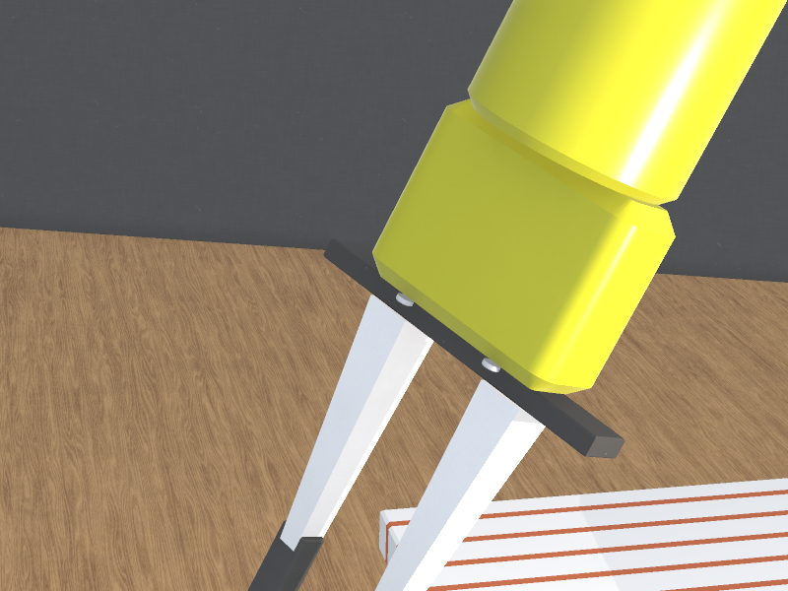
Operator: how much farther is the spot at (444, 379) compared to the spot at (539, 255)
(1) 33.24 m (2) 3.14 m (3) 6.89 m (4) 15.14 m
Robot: 2
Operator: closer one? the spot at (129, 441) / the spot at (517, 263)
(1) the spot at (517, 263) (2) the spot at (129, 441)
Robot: 1
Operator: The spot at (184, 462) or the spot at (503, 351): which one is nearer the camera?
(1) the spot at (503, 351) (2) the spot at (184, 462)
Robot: 1
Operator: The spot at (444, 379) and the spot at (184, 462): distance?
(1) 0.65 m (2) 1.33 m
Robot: 1
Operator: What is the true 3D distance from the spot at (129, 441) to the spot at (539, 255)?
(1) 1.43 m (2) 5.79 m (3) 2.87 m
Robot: 3
